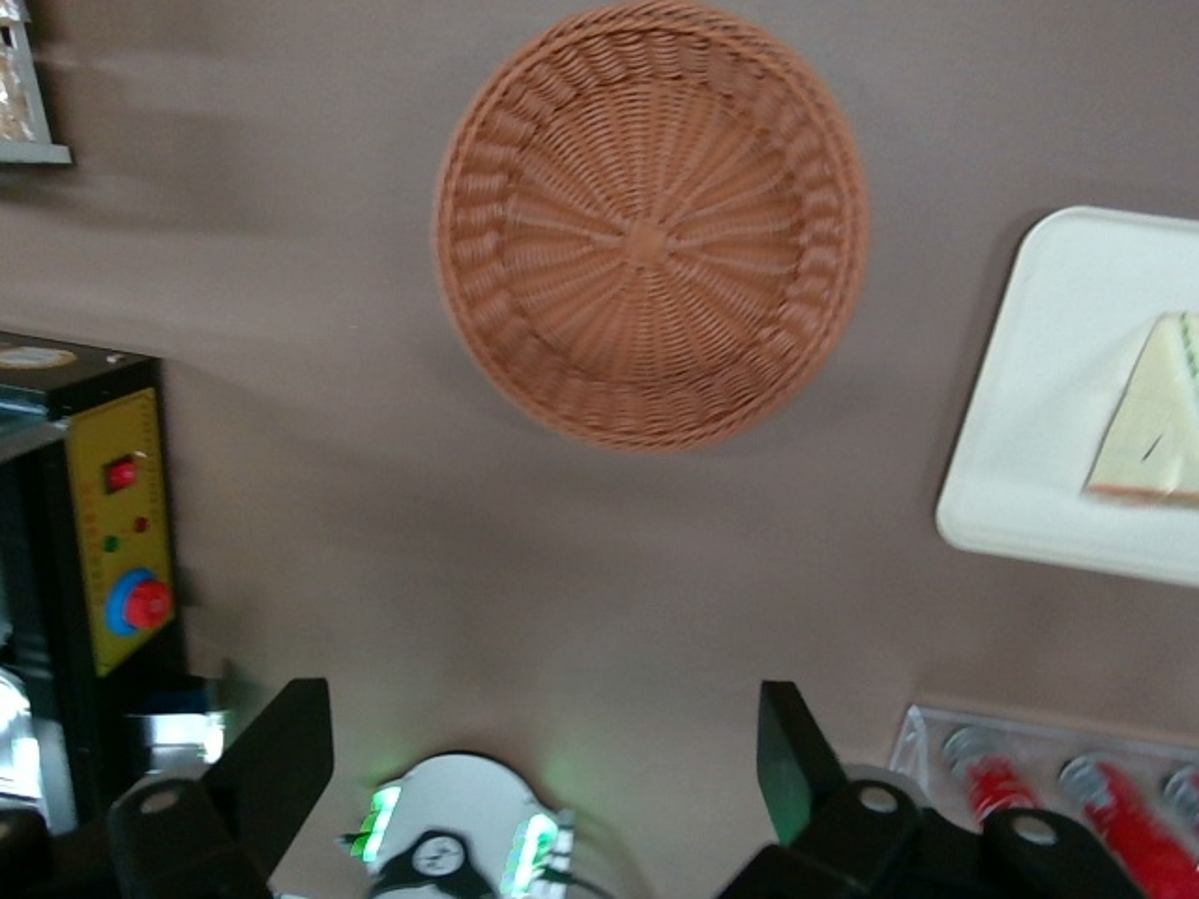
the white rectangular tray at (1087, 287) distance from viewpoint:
0.518 m
